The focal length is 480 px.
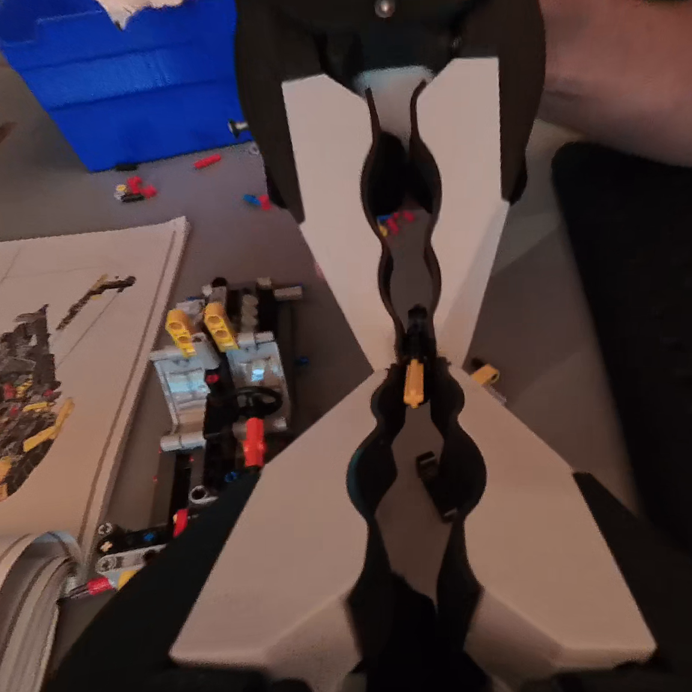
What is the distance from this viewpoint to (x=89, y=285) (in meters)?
0.36

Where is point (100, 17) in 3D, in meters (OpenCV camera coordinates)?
(-0.156, -0.212, 0.408)

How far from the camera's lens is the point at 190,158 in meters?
0.48

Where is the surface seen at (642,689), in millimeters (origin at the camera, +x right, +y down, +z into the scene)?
(37, 43, 48)

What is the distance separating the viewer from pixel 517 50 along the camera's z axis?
0.15m

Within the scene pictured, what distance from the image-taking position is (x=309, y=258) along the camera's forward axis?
0.35m

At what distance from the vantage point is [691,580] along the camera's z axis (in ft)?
0.20

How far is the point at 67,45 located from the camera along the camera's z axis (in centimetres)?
41.7

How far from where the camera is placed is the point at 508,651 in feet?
0.19

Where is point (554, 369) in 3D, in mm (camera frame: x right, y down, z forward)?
(115, 15, 247)

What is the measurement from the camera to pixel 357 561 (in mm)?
72

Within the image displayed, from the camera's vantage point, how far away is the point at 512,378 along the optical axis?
24.9 cm
